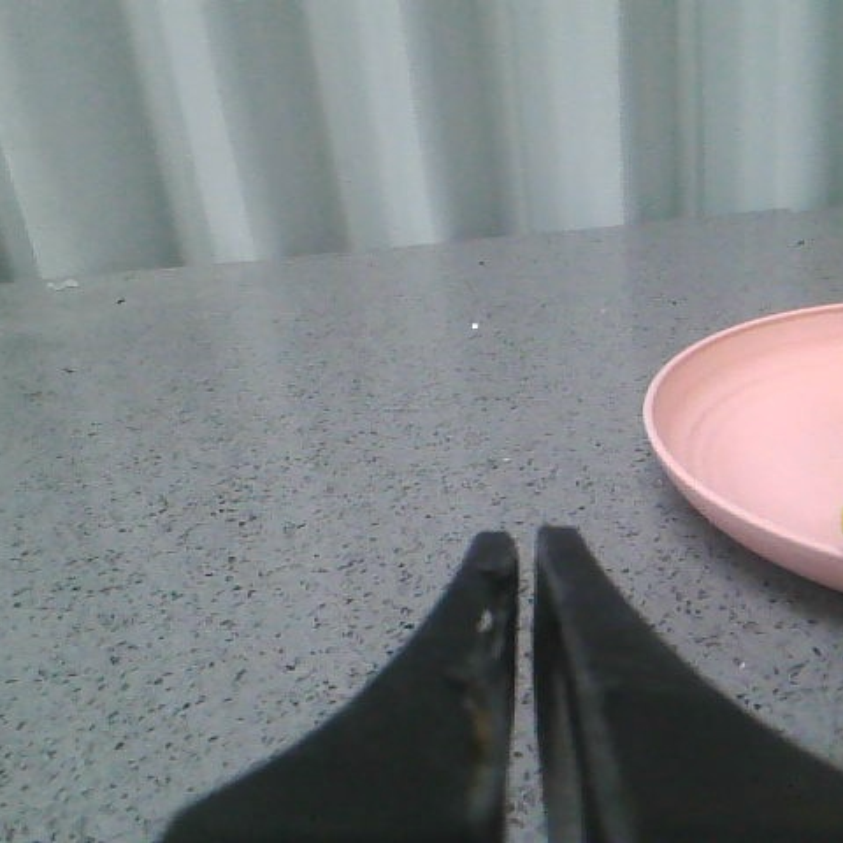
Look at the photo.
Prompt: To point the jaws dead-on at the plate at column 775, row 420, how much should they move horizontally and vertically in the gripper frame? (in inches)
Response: Move the gripper 4.0 in to the right and 2.3 in down.

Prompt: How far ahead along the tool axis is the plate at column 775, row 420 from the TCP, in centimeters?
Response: 21.3 cm or so.

